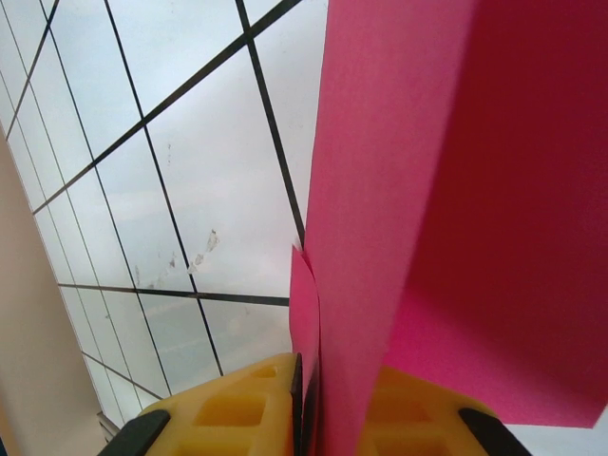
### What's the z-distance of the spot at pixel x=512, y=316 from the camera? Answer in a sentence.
The distance from the camera to the spot at pixel x=512, y=316 is 3.5 inches.

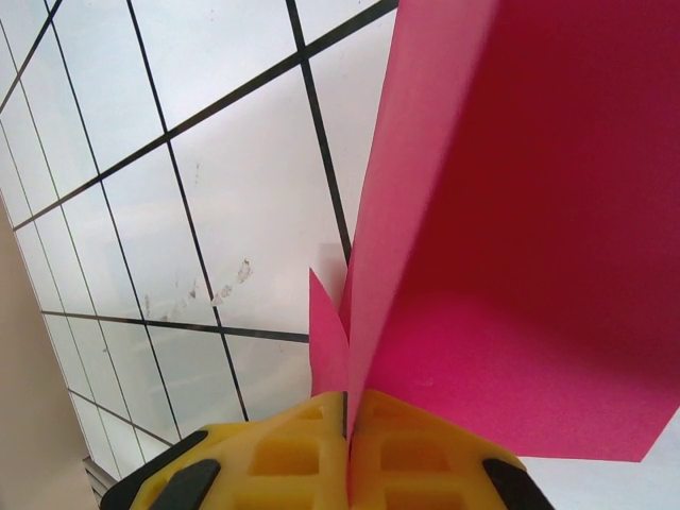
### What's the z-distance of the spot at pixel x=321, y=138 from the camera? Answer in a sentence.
The distance from the camera to the spot at pixel x=321, y=138 is 5.5 inches.

